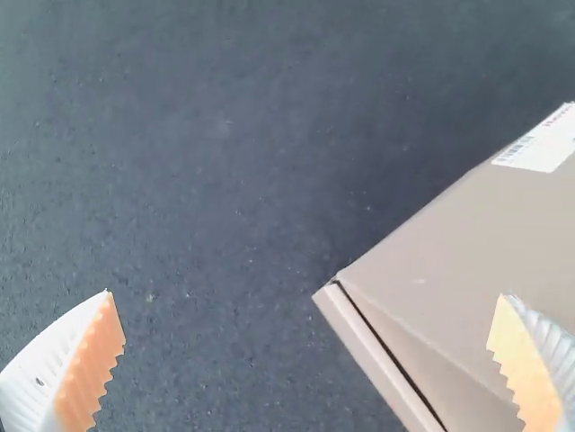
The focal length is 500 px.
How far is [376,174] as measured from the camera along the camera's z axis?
0.319 m

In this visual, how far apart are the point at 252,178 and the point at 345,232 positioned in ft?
0.223

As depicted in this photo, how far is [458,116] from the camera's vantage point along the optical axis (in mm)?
334

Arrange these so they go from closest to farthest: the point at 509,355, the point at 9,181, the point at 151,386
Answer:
the point at 509,355 < the point at 151,386 < the point at 9,181

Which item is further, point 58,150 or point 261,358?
point 58,150

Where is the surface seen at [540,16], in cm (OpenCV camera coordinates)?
(21.0, -19.0, 36.7)

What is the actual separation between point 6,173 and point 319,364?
26.3cm

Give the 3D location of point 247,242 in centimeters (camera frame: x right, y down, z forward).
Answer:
(-3.8, 1.1, 30.3)

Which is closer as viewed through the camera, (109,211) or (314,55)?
(109,211)

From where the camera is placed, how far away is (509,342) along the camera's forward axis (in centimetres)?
11.6

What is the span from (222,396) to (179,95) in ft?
0.660

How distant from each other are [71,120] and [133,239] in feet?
0.351

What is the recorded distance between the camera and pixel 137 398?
276mm

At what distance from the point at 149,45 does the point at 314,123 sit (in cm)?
14.1

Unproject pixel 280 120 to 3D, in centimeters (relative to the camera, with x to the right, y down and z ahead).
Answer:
(-1.9, -6.9, 32.4)

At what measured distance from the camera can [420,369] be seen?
0.204m

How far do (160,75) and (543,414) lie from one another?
1.057ft

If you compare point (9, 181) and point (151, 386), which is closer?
point (151, 386)

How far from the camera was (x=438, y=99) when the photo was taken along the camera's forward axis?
1.101ft

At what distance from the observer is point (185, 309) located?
0.955 ft

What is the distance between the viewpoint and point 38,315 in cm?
28.2

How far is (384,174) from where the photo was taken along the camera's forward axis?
0.319m

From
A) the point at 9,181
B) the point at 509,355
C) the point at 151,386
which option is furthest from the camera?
the point at 9,181
